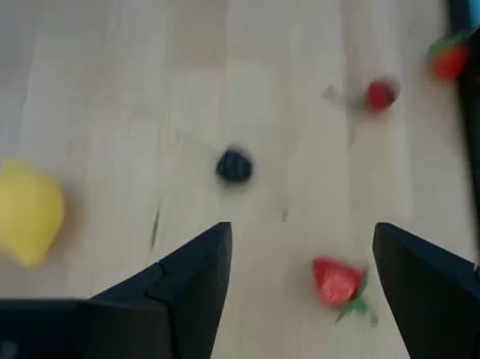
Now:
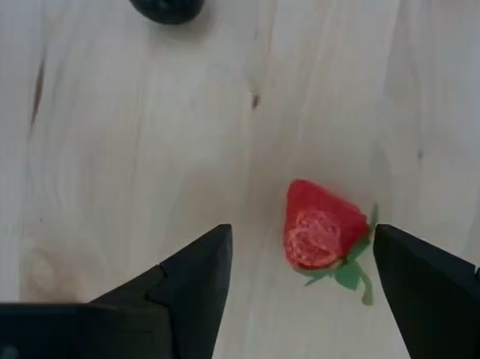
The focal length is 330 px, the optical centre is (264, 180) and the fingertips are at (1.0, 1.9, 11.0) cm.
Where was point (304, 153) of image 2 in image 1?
[316, 241]
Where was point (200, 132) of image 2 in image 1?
[255, 239]
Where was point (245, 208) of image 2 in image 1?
[287, 279]
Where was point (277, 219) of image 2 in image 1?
[310, 282]
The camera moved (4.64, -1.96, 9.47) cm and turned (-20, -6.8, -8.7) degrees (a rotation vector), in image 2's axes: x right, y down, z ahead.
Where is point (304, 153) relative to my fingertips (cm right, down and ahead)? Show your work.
Same point in image 1: (316, 241)
Lens distortion: small
With the camera's turn undone = (316, 241) rotated by (20, 6.8, 8.7) degrees = (356, 135)
Shift in x = 356 − 304 = 52 px
Pixels from centre = 356 − 264 = 92 px
Depth = (focal length × move right − pixels from centre × move ahead) / shift = (330 × 4.64 − 92 × 9.47) / 52 = (1531.2 − 871.24) / 52 = 659.96 / 52 = 12.7 cm
Right of the camera = (x − centre x) × depth / focal length = (304 − 264) × 12.7 / 330 = 1.5 cm
Down from the camera = (y − centre y) × depth / focal length = (153 − 180) × 12.7 / 330 = -1.0 cm
Offset = (right, down, depth) − fingertips = (1.5, -1.0, 12.7) − (1.0, 1.9, 11.0) = (0.5, -2.9, 1.7) cm
Between the fingers? no
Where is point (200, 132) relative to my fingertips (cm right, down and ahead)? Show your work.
Same point in image 1: (255, 239)
Lens distortion: small
With the camera's turn undone = (255, 239) rotated by (20, 6.8, 8.7) degrees = (294, 124)
Shift in x = 294 − 200 = 94 px
Pixels from centre = 294 − 264 = 30 px
Depth = (focal length × move right − pixels from centre × move ahead) / shift = (330 × 4.64 − 30 × 9.47) / 94 = (1531.2 − 284.1) / 94 = 1247.1 / 94 = 13.3 cm
Right of the camera = (x − centre x) × depth / focal length = (200 − 264) × 13.3 / 330 = -2.6 cm
Down from the camera = (y − centre y) × depth / focal length = (132 − 180) × 13.3 / 330 = -1.9 cm
Offset = (right, down, depth) − fingertips = (-2.6, -1.9, 13.3) − (1.0, 1.9, 11.0) = (-3.6, -3.8, 2.3) cm
Between the fingers? no
